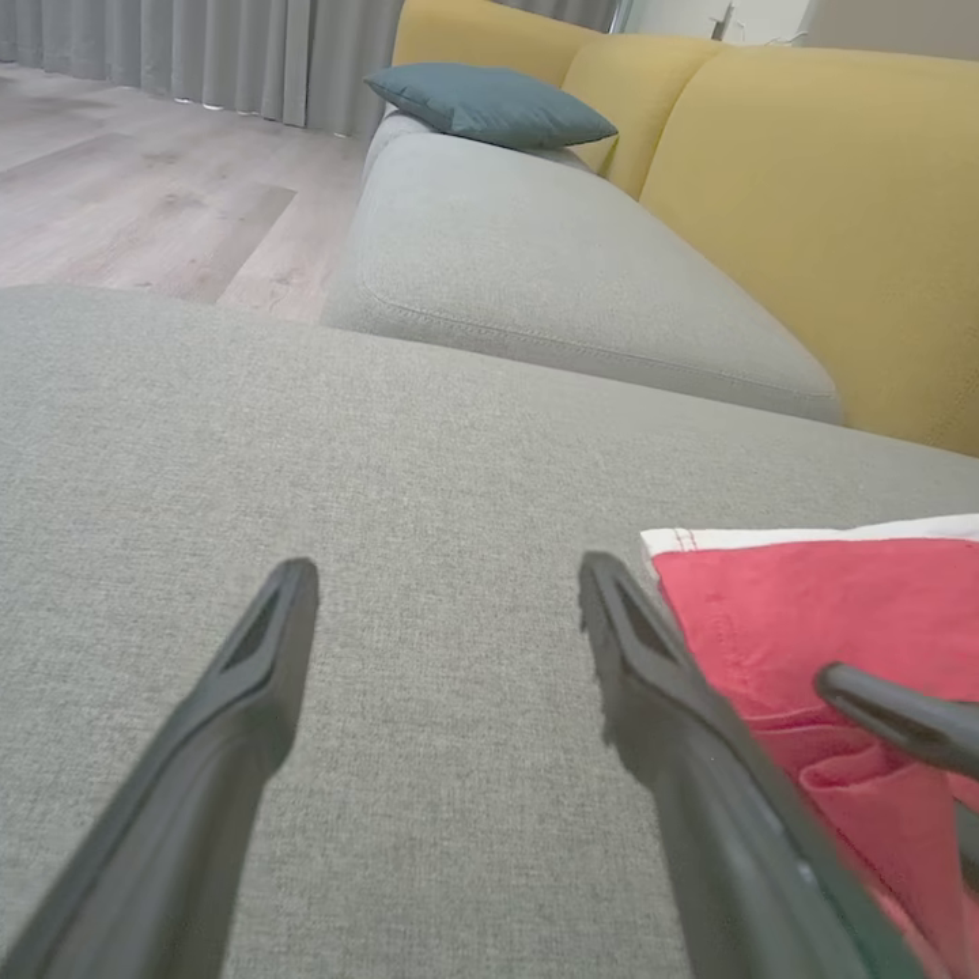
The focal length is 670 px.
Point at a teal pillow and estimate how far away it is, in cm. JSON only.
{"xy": [495, 106], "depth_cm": 150.5}
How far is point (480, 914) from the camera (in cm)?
17.0
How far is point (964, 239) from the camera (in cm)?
63.5
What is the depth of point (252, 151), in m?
2.550
